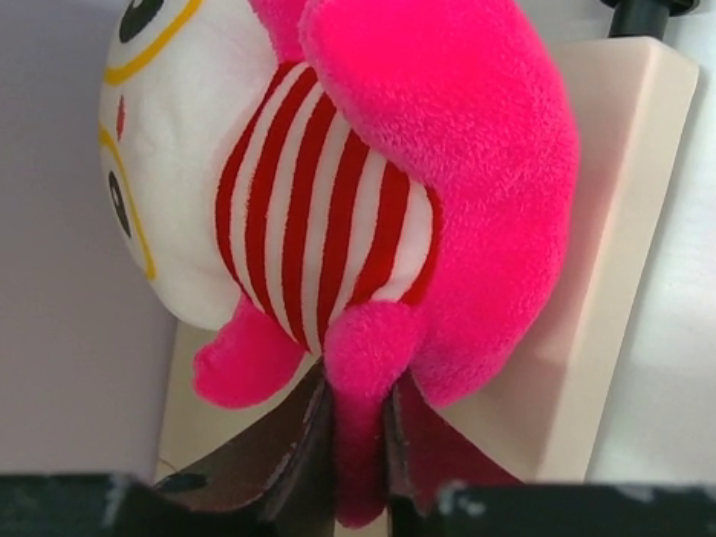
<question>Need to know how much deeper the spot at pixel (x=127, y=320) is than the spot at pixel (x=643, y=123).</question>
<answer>18.5 cm</answer>
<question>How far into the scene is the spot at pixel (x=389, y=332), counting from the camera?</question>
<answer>11.9 cm</answer>
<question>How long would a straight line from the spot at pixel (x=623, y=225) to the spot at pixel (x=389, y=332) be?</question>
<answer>7.1 cm</answer>
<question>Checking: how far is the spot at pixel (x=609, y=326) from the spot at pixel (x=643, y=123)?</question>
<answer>5.2 cm</answer>
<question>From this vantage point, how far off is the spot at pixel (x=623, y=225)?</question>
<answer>14.9 cm</answer>
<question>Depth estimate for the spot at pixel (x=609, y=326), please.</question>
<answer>15.6 cm</answer>
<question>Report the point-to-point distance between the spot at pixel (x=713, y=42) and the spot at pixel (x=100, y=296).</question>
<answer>29.0 cm</answer>
